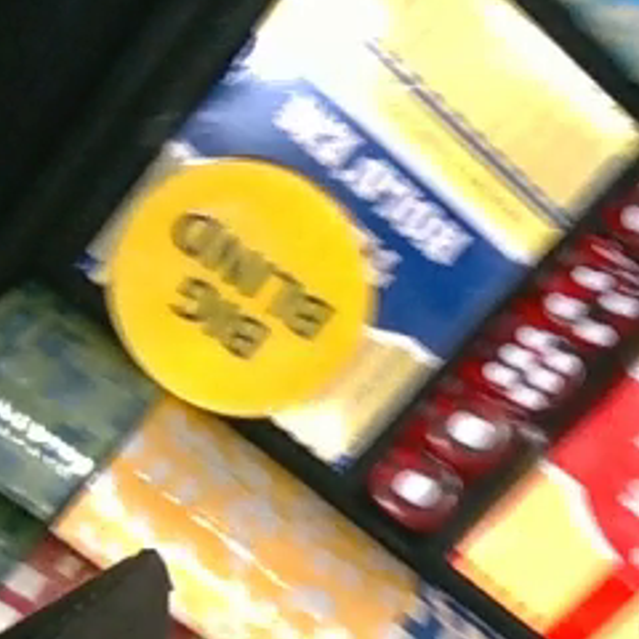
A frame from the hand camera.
The width of the yellow disc is 4.9 cm.
